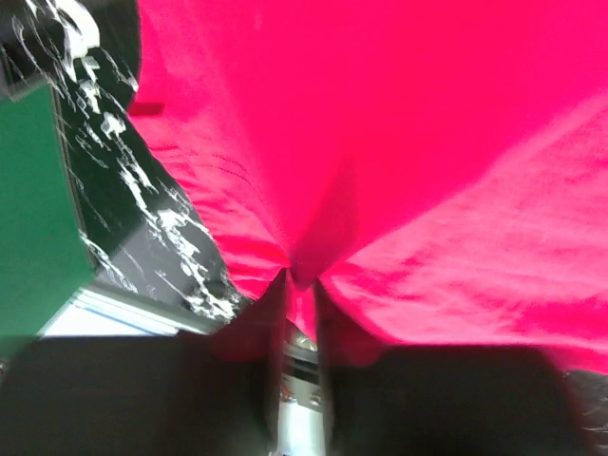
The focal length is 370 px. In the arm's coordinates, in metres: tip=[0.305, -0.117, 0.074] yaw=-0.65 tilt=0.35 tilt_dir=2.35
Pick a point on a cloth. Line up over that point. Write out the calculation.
Cloth: at (397, 151)
Where the gripper would land: (333, 209)
Offset right in the picture ≈ 0.024 m
Offset up in the picture ≈ 0.038 m
Picture right, in the arm's axes = (cos(yaw), sin(yaw)) = (cos(-0.65), sin(-0.65)) = (0.796, -0.605)
Picture up, in the arm's axes = (-sin(yaw), cos(yaw)) = (0.605, 0.796)
Move = offset right * picture right + offset up * picture up = 0.024 * (0.796, -0.605) + 0.038 * (0.605, 0.796) = (0.042, 0.016) m
Target = tip + move = (0.305, -0.117) + (0.042, 0.016) = (0.347, -0.101) m
Distance to move = sqrt(0.042^2 + 0.016^2) = 0.045 m
Lined up before moving (within 0.02 m)? 0.045 >= 0.02, so no
